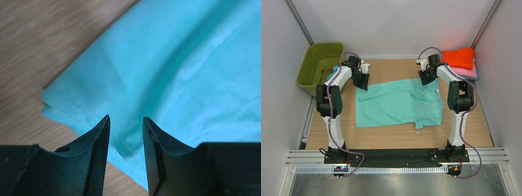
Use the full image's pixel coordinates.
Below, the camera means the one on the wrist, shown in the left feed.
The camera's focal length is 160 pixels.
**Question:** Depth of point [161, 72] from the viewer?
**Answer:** Around 7.5 in.

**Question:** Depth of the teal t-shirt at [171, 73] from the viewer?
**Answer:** Around 7.3 in.

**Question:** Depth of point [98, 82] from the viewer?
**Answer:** Around 7.1 in.

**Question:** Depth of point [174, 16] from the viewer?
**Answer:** Around 6.5 in.

